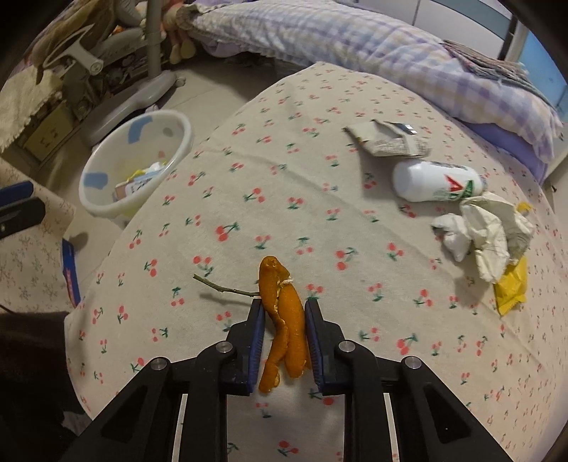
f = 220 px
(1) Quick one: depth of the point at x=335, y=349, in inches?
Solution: 2.9
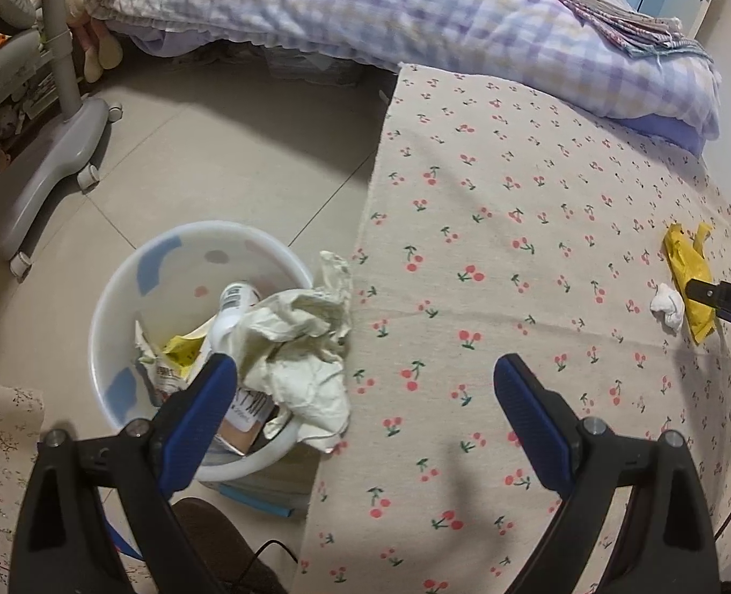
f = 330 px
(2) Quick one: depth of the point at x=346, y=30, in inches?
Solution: 15.5
